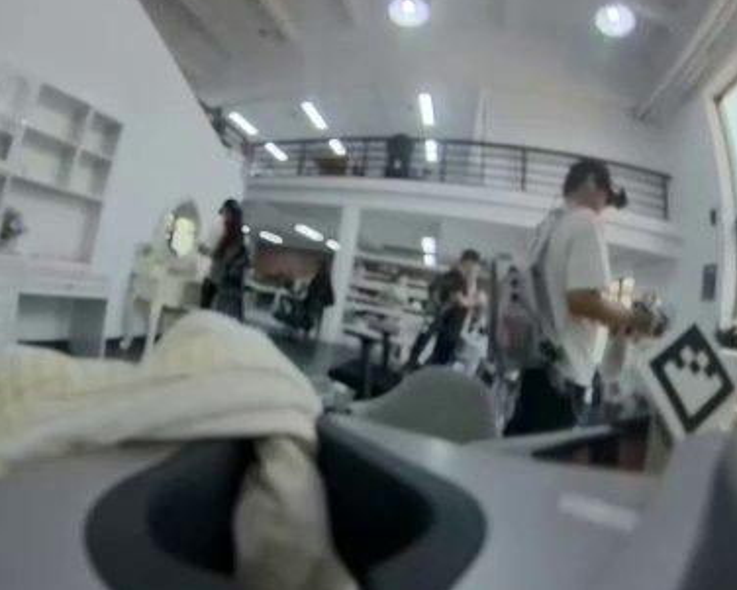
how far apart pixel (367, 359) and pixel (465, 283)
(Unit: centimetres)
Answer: 174.9 centimetres.
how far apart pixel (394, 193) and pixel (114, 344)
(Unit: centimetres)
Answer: 422.1 centimetres.
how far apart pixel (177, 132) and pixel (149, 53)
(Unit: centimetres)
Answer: 77.4 centimetres.
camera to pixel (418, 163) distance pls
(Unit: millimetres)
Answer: 4917 millimetres.
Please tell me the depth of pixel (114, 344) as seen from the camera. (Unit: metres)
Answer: 1.927 metres.
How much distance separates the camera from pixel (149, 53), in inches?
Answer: 60.7 inches.
